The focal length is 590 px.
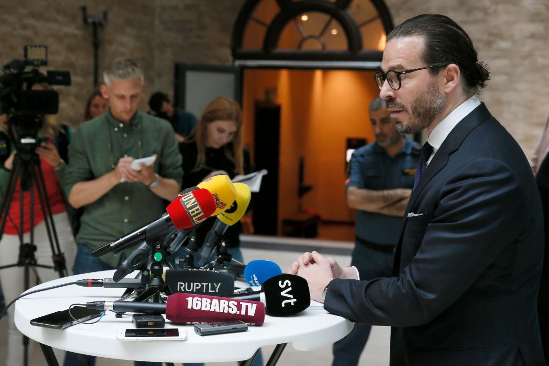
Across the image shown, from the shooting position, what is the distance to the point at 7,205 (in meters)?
3.03

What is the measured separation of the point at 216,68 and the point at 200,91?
0.41 metres

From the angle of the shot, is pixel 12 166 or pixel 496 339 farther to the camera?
pixel 12 166

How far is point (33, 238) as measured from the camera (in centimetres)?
311

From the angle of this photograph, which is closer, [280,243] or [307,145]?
[280,243]

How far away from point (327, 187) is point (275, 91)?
8.76 feet

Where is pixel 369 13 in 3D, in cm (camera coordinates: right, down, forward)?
(141, -251, 870)

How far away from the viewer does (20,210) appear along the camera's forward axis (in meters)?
3.21

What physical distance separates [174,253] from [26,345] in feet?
3.41

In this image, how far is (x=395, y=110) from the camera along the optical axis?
1.57 meters

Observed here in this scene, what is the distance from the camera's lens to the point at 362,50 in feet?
28.7

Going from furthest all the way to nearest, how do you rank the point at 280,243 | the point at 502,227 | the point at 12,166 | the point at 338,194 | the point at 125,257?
the point at 338,194 > the point at 280,243 > the point at 12,166 > the point at 125,257 > the point at 502,227

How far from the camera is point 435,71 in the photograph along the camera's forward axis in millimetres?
1497

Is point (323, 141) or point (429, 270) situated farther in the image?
point (323, 141)

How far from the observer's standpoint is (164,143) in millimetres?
3039

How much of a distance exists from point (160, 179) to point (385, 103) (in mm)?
1531

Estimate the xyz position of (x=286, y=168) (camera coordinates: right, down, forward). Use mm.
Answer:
(244, -303, 12345)

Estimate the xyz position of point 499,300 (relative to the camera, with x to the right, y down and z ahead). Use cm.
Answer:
(54, 28, 142)

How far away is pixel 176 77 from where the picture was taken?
8.56 metres

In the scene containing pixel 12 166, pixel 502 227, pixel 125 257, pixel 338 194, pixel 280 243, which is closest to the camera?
pixel 502 227

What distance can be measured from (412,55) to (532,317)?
723 mm

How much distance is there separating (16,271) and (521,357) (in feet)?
8.93

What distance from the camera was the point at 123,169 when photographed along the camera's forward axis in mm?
2621
